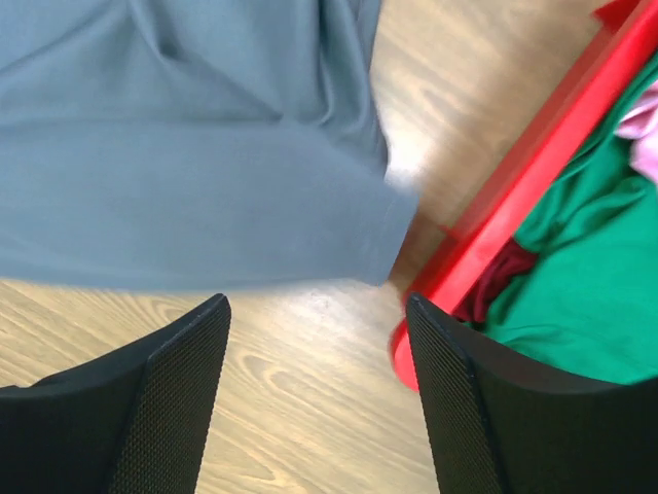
> The grey cloth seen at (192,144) within 7.6 cm of the fingers' ends?
No.
> The red tray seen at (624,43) within 10 cm of the fingers' ends?
No.
